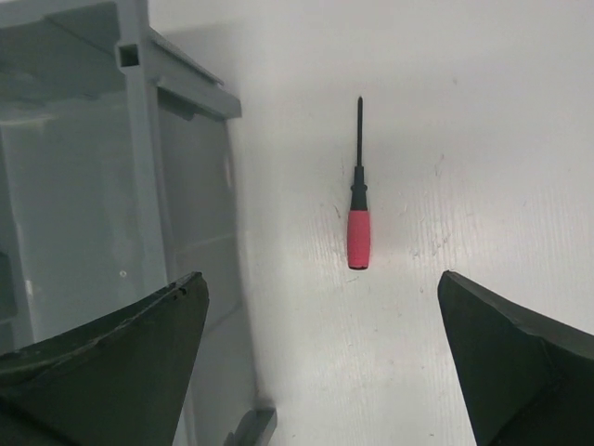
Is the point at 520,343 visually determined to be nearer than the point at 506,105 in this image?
Yes

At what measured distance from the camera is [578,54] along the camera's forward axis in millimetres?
332

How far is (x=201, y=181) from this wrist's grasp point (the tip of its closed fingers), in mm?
209

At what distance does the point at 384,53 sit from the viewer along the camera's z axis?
0.366 meters

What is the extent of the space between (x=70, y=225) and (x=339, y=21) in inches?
13.71

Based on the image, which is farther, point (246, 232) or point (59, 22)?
point (246, 232)

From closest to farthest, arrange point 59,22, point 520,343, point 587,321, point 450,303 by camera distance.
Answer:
point 520,343
point 450,303
point 59,22
point 587,321

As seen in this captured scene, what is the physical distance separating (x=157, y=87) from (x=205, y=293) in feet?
0.526

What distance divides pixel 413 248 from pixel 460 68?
0.560 ft

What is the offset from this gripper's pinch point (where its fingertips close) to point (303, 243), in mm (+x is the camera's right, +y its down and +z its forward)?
(-4, 2, 249)

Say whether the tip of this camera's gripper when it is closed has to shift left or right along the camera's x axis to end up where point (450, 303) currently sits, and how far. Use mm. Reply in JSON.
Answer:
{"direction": "right", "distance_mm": 41}

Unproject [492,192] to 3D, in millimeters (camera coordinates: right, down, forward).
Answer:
(180, -28, 357)

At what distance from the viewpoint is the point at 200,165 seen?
0.332m

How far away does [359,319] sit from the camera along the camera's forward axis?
393mm

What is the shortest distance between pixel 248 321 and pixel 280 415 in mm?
106

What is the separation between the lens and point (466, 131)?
1.172ft

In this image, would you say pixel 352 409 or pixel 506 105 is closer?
pixel 506 105

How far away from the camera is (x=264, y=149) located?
0.398 metres

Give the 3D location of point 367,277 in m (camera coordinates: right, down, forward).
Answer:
(0.069, 0.053, 0.388)

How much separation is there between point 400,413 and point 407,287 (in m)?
0.129

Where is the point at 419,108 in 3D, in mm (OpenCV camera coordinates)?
(114, -106, 364)

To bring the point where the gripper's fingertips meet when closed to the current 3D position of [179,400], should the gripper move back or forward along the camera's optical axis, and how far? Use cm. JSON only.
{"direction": "back", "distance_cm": 3.0}

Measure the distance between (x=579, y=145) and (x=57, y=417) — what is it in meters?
0.410

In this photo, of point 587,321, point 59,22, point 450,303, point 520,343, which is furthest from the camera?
point 587,321

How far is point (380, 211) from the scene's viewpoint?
14.95 inches

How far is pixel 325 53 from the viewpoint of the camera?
378 millimetres

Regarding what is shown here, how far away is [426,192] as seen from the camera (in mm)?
369
